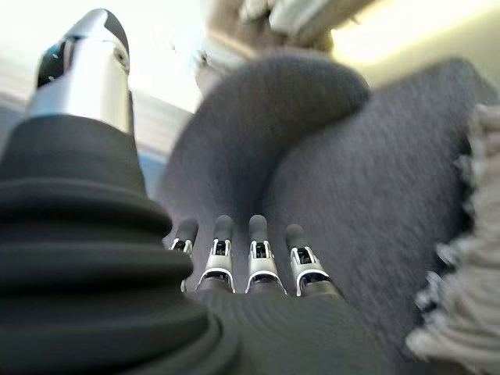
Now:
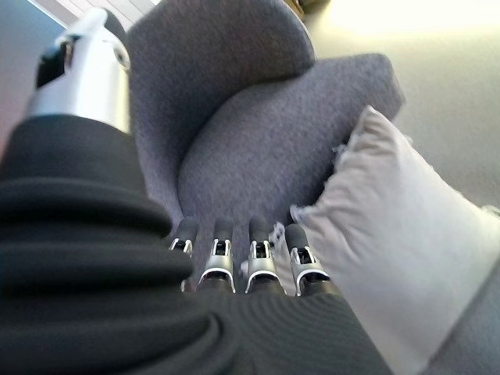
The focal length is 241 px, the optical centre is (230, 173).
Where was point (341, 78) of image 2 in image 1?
[419, 92]
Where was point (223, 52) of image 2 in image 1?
[268, 118]
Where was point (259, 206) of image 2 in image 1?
[397, 259]
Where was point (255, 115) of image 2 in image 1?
[327, 160]
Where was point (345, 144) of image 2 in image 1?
[467, 153]
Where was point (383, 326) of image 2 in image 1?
out of view
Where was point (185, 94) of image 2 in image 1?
[240, 166]
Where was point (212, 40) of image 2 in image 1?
[255, 111]
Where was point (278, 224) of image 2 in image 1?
[434, 276]
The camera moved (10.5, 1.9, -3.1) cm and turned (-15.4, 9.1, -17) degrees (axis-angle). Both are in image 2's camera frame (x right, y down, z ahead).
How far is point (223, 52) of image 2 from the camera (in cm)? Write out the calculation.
In image 1: (268, 118)
Lens distortion: small
Corrected for the turn = (268, 118) rotated by (15.4, -9.1, 17) degrees = (257, 56)
Parallax in x = 257 - 223 = 34 px
Pixels from centre = 257 - 230 = 27 px
Depth = (focal length × move right - pixels from centre × move ahead) / parallax = (241 × 10.5 - 27 × (-3.1)) / 34 = (2530.5 - (-83.7)) / 34 = 2614.2 / 34 = 76.9 cm
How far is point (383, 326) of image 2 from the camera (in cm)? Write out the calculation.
In image 1: out of view, so can't triangulate
Depth ≈ 43.5 cm
